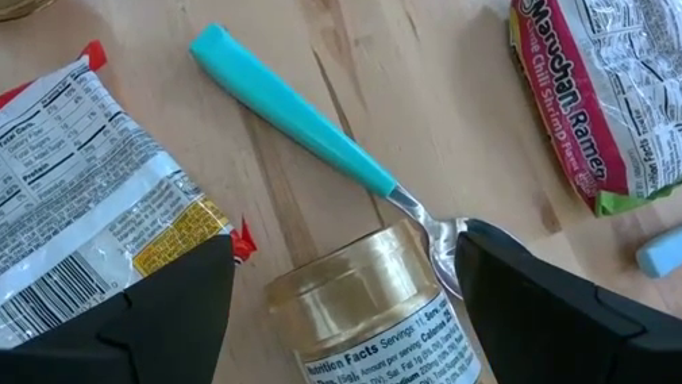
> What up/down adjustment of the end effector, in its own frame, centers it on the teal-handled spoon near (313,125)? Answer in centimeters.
up: 1.1 cm
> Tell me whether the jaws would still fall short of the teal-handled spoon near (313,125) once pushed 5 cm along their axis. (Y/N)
Y
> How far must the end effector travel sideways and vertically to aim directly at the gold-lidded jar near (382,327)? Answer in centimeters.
right: 1.1 cm and down: 3.3 cm
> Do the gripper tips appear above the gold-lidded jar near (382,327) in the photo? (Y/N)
Y
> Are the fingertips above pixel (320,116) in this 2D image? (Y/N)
N
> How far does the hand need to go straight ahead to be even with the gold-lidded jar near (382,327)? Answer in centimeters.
1.4 cm
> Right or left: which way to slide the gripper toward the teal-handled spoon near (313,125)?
left
